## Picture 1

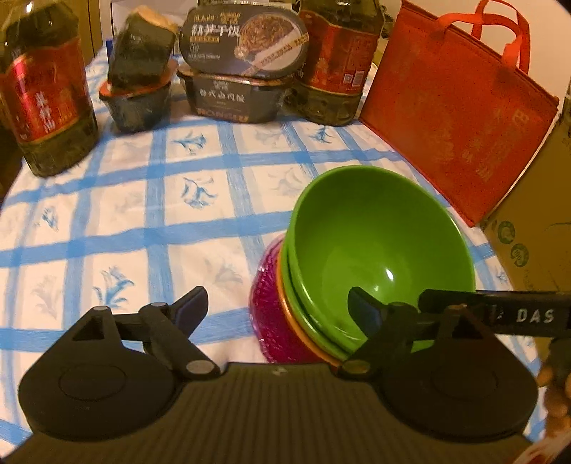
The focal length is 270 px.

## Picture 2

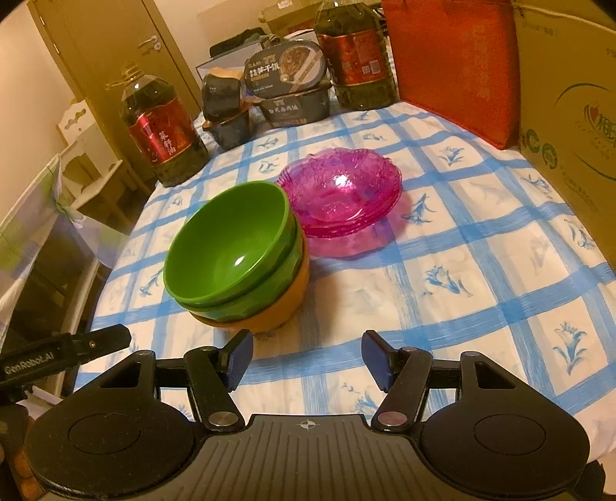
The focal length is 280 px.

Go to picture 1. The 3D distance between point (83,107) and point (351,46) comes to 0.454 meters.
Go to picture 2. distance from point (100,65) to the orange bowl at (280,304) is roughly 2.274 meters
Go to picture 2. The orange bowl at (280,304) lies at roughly 0.265 meters from the camera.
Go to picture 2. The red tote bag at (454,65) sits 0.372 meters from the camera.
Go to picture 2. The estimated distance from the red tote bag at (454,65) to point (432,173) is 0.230 meters.
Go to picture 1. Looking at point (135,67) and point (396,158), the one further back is point (396,158).
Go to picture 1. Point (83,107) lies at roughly 0.312 meters from the camera.
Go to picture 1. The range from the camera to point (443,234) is 0.191 meters.
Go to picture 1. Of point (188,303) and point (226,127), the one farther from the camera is point (226,127).
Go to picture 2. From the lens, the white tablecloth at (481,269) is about 0.284 meters away.
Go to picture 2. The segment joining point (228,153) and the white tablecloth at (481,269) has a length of 0.629 meters.
